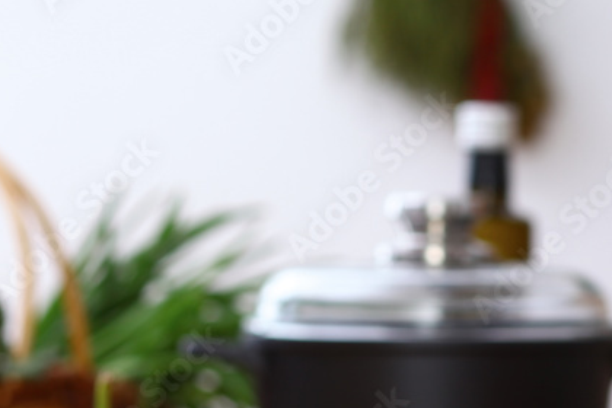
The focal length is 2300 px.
The estimate for the length of the pot lid is 0.21 m.
